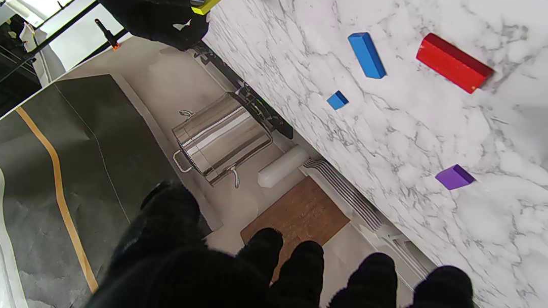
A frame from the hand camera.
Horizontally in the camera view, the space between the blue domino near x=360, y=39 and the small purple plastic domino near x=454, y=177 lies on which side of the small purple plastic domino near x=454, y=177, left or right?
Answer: left
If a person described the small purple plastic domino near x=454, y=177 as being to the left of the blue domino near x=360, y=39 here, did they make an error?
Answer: yes
